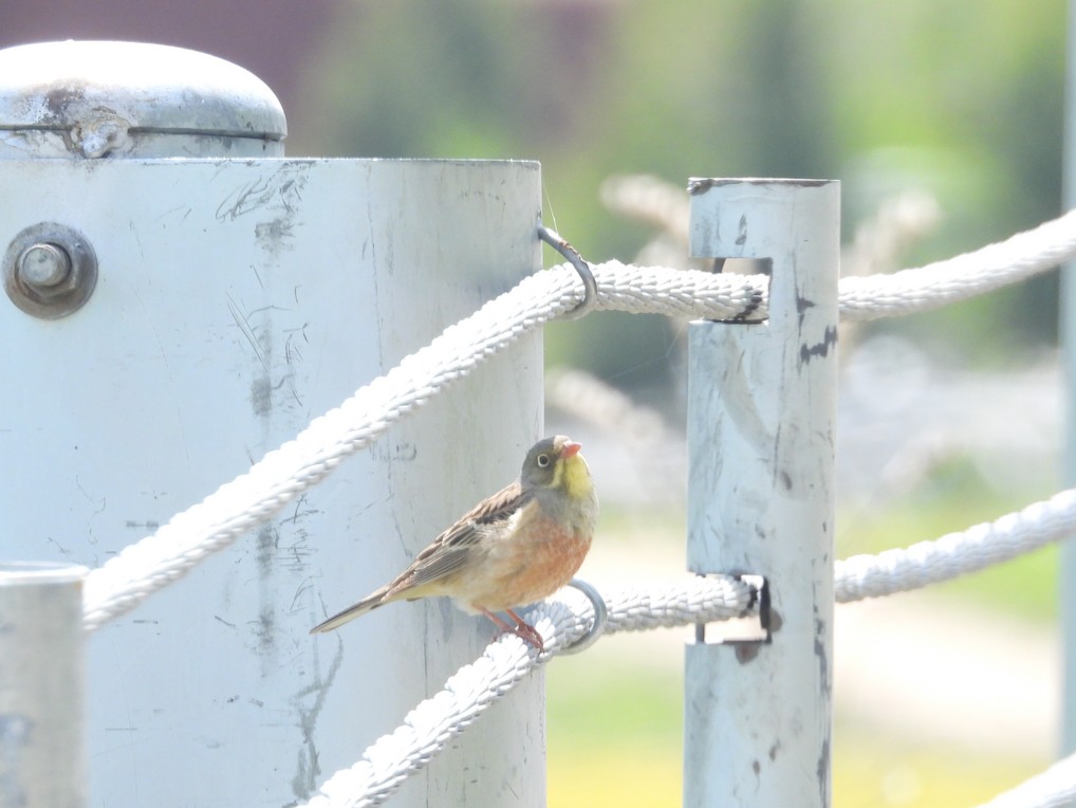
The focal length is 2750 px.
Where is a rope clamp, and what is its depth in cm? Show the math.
Location: (576, 265)
Opposite edges: (544, 224), (592, 307)
Apparent size = √((592 - 544)² + (307 - 224)²) = 96 px
True size ≈ 4.1 cm
Depth = focal length · true size / apparent size = 2750 · 4.1 / 96 = 117.4 cm
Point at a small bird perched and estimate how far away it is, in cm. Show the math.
Location: (505, 544)
Opposite edges: (312, 632), (594, 484)
Apparent size = √((594 - 312)² + (632 - 484)²) = 318 px
True size ≈ 15.2 cm
Depth = focal length · true size / apparent size = 2750 · 15.2 / 318 = 131.4 cm
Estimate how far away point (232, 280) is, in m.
1.091
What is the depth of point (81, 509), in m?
1.097
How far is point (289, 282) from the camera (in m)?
1.095
